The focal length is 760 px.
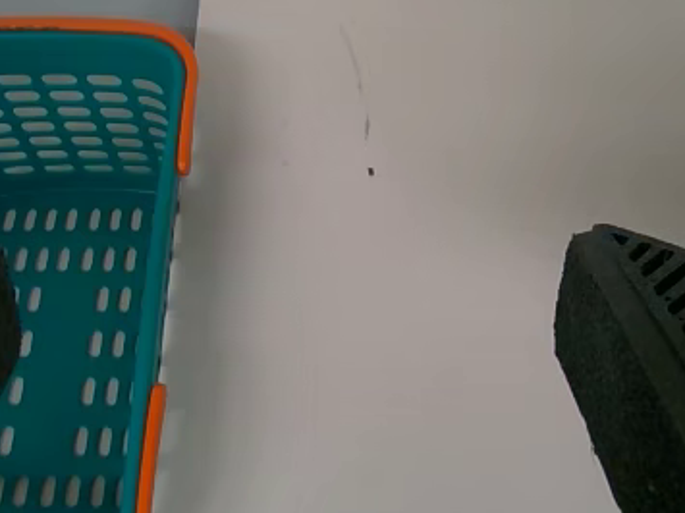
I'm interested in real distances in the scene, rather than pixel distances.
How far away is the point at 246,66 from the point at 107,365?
0.249 m

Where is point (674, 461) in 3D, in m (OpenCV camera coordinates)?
(0.034, 0.021, 0.080)

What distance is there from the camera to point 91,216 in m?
0.639

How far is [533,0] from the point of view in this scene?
22.13 inches

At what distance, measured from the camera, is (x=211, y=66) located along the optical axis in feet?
1.765

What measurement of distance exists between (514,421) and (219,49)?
32.7 cm

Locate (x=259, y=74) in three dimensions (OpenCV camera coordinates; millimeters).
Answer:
(-60, -132, 534)

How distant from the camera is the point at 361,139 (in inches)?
20.18

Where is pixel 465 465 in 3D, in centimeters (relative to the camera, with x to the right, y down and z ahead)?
(6.8, 11.5, 42.9)

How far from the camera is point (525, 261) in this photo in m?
0.477

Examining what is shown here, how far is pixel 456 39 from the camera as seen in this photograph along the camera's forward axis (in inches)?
21.55

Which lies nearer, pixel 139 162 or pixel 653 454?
pixel 653 454

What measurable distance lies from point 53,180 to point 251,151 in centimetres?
23.2

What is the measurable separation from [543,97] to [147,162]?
1.052ft

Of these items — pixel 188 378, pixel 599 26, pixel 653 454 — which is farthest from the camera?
pixel 599 26

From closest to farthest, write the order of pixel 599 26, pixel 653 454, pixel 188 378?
pixel 653 454
pixel 188 378
pixel 599 26

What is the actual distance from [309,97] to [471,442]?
0.835 ft

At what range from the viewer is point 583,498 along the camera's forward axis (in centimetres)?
42.2

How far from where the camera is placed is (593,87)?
1.739ft

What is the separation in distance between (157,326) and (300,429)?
0.103 metres

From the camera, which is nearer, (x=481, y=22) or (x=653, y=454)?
(x=653, y=454)

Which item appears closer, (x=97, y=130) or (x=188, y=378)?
(x=188, y=378)

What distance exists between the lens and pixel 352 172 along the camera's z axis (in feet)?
1.647
